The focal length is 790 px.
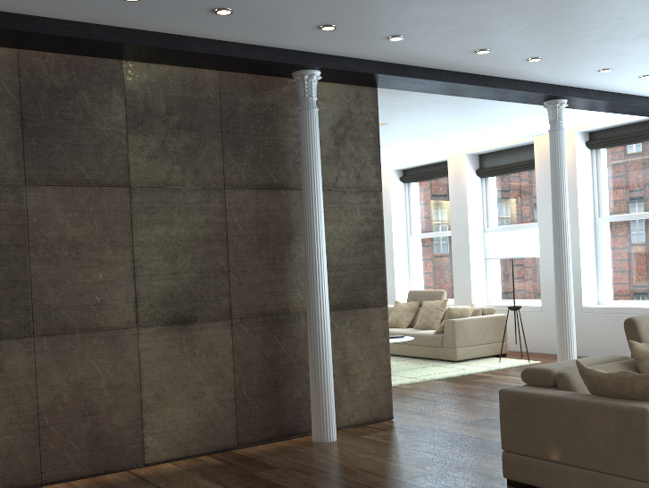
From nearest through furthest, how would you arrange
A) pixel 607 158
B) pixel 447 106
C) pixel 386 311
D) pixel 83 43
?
pixel 83 43
pixel 386 311
pixel 447 106
pixel 607 158

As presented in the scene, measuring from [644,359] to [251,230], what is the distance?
2.99 metres

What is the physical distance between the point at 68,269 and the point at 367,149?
2.77m

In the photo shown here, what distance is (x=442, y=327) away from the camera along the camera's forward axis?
10.7 m

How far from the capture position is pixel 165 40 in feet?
17.8

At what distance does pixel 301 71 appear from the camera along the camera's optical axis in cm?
618

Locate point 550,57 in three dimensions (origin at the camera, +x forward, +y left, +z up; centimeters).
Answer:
(661, -186, 153)

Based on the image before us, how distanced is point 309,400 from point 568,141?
19.8 feet

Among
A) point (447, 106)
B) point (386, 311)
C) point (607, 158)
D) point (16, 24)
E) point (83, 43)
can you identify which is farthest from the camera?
point (607, 158)

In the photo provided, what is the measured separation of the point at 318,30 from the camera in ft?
18.2

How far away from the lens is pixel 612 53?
6.57 meters

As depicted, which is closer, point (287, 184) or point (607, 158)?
point (287, 184)

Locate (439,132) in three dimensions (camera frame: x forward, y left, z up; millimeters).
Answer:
(10127, -1460, 1407)

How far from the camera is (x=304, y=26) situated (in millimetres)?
5424

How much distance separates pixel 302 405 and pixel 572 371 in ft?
8.06

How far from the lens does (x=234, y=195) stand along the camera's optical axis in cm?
612

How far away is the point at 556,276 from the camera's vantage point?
7.87 metres

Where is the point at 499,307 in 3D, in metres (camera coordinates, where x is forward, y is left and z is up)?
(11.73, -2.59, -0.95)

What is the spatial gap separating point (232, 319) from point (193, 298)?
0.37 metres

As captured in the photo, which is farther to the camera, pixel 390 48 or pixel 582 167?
pixel 582 167

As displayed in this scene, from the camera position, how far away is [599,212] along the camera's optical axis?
1069 cm

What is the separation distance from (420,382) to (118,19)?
5.48 metres

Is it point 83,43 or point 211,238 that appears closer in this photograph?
point 83,43
